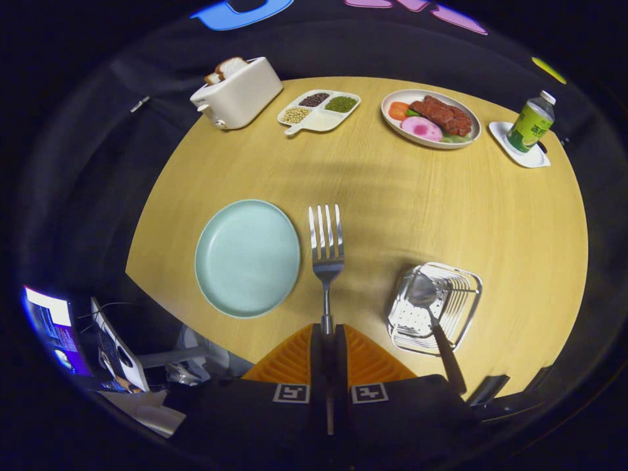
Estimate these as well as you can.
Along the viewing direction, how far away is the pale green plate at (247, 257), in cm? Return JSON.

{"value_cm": 34}

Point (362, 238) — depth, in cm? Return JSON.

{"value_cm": 30}

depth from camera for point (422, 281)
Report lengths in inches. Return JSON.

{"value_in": 10}

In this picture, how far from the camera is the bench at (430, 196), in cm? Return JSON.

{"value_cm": 29}

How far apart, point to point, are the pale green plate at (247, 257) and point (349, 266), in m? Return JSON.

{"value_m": 0.17}

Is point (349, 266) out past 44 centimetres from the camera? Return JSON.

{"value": false}

